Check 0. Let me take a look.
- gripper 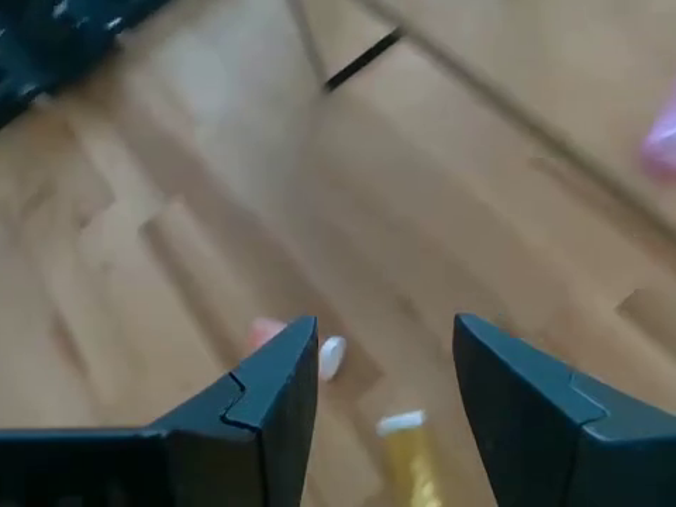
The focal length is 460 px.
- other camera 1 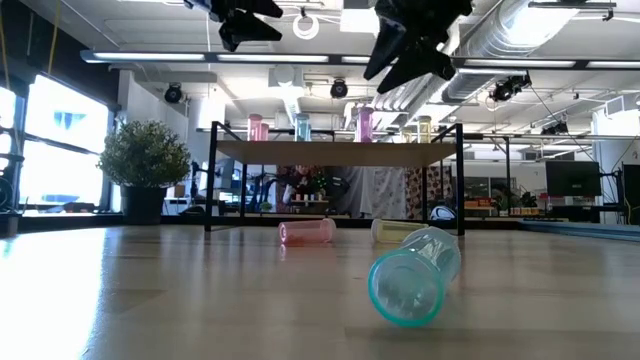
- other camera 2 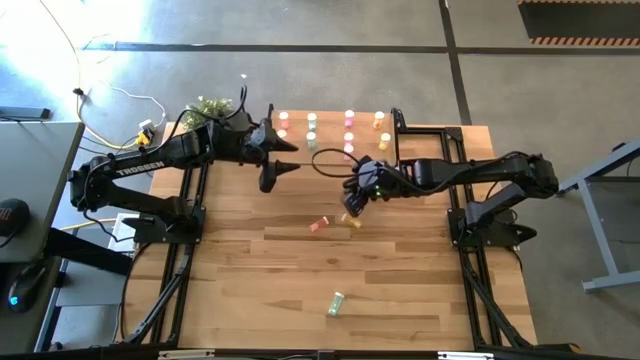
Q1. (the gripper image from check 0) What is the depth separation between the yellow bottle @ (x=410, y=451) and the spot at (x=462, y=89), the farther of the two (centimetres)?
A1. 8.6 cm.

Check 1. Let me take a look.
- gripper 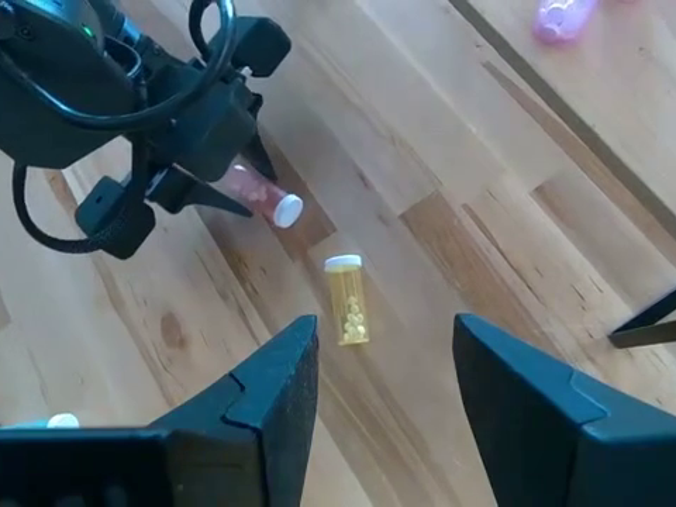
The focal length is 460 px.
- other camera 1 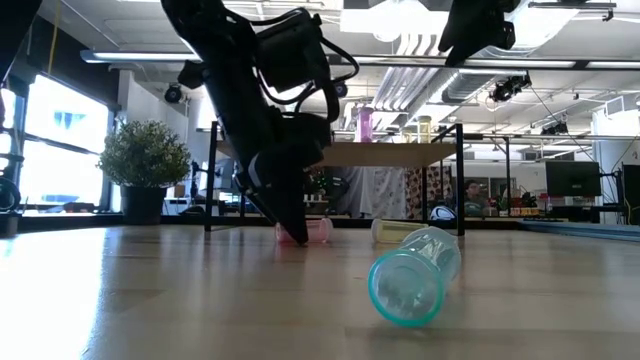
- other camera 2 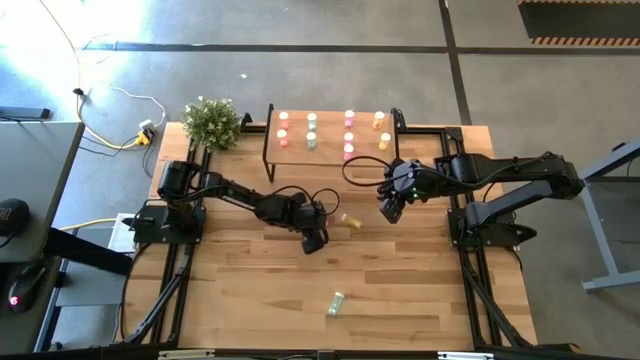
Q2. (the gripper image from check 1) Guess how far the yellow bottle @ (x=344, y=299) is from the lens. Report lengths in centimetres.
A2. 34.5 cm.

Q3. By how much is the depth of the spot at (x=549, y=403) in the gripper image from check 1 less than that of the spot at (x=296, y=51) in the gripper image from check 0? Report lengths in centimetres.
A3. 35.6 cm.

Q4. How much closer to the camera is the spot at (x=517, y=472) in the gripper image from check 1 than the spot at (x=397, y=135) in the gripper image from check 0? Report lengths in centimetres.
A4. 28.9 cm.

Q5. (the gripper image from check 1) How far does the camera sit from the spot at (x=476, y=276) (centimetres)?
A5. 33.4 cm.

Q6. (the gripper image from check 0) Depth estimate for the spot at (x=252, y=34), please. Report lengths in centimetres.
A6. 44.2 cm.

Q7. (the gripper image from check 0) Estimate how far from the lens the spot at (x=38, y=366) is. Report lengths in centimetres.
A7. 36.3 cm.

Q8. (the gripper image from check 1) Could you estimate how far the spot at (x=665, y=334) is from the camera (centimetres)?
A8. 24.1 cm.

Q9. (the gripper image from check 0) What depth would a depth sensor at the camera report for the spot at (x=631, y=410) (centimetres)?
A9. 6.1 cm.

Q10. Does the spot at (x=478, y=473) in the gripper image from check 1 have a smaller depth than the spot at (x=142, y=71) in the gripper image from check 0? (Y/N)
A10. Y.

